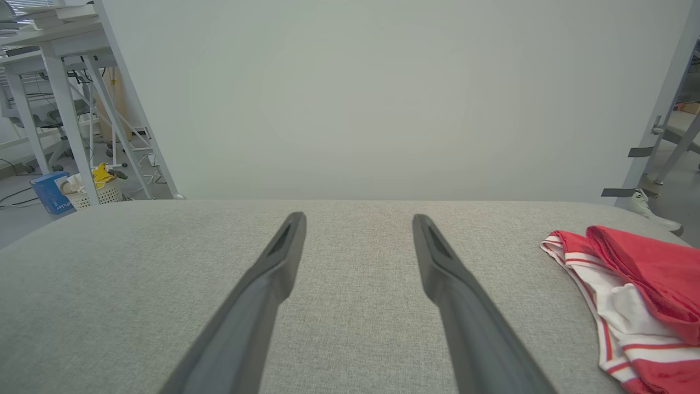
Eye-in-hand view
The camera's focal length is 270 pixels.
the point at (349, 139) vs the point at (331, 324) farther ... the point at (349, 139)
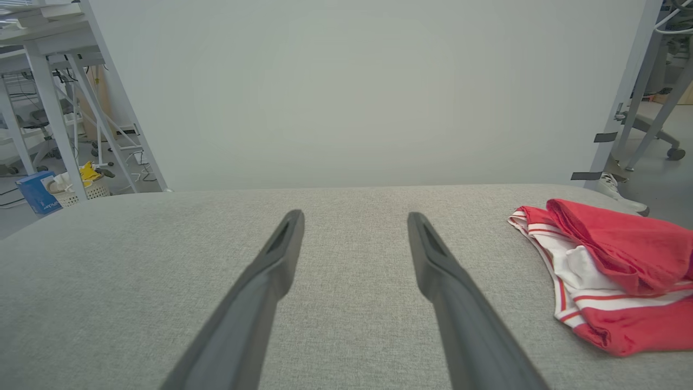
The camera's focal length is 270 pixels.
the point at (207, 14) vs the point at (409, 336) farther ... the point at (207, 14)
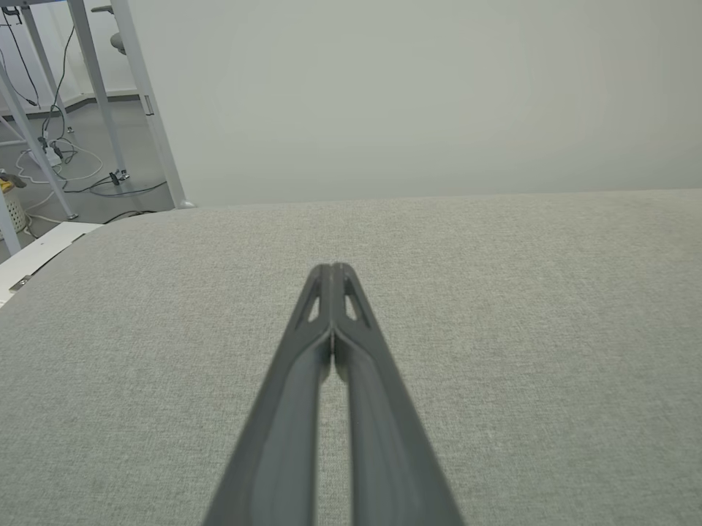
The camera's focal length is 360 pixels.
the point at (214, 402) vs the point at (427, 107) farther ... the point at (427, 107)
